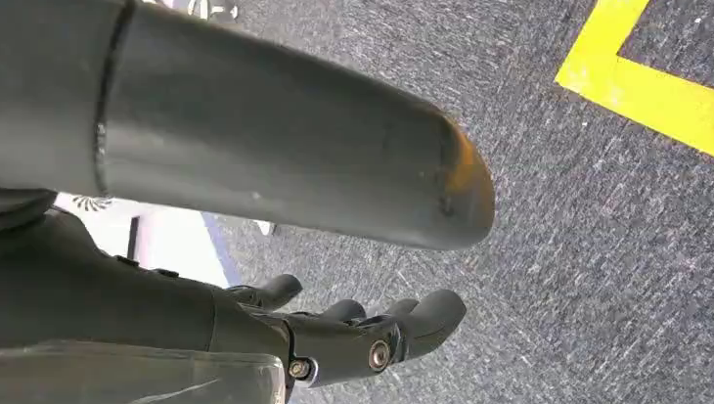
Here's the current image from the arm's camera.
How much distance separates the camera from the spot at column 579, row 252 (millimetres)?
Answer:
543 mm
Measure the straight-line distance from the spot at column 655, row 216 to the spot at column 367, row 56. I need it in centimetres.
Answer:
58.8 cm
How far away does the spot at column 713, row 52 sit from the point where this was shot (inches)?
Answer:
17.1 in
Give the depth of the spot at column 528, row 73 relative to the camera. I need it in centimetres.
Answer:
59.0 cm
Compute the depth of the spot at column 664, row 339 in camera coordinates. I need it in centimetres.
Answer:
47.8 cm
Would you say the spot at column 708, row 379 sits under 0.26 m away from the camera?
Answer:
no
